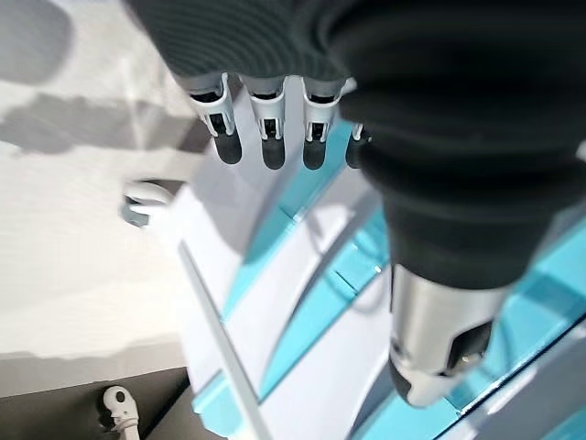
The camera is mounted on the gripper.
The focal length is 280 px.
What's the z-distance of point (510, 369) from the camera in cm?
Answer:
18 cm
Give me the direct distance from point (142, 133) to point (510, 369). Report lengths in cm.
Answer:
67 cm
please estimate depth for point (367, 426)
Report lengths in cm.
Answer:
23 cm
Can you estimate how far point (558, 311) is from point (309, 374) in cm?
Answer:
20 cm
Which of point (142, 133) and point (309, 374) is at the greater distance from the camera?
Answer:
point (142, 133)
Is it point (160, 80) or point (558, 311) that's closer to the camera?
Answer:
point (558, 311)
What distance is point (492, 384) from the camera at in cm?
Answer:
18 cm
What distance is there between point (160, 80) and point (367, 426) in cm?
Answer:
64 cm
